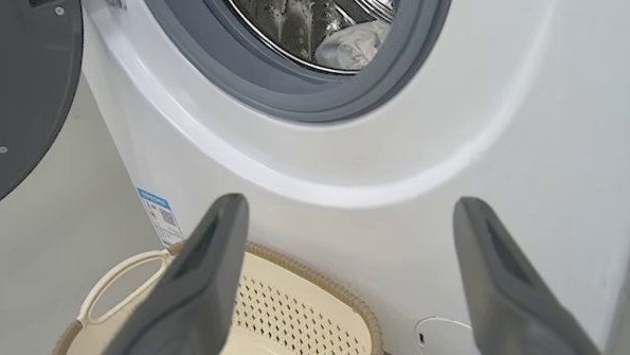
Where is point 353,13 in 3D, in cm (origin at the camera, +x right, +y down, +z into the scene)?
(4.8, -20.8, 63.5)

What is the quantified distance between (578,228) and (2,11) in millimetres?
491

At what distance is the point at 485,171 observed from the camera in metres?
0.342

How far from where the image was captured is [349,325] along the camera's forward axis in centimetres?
49.8

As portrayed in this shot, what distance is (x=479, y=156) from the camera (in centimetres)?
33.9

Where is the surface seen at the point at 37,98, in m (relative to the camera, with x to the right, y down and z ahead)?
(-0.268, -0.077, 0.497)

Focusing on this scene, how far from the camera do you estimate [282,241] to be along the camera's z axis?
549 millimetres

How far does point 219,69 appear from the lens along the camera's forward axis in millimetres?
474

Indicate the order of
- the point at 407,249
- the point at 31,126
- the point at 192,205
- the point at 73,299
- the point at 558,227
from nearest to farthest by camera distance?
the point at 558,227
the point at 407,249
the point at 31,126
the point at 192,205
the point at 73,299

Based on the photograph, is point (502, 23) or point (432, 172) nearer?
point (502, 23)

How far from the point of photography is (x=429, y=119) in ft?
1.203

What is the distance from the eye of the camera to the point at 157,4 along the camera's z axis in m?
0.471

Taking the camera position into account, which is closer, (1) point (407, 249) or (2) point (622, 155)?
(2) point (622, 155)

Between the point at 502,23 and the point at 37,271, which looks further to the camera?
the point at 37,271

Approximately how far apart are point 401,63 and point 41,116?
367 mm

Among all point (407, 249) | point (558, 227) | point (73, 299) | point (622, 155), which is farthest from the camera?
point (73, 299)

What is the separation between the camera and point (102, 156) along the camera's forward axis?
1.026m

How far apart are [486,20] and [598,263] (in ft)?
0.570

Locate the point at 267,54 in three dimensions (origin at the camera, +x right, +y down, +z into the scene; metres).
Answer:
(-0.049, -0.124, 0.514)

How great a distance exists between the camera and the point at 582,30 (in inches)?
9.97

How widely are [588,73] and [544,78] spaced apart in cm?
2.3

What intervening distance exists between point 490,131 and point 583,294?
133mm

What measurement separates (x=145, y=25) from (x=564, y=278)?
1.412 ft
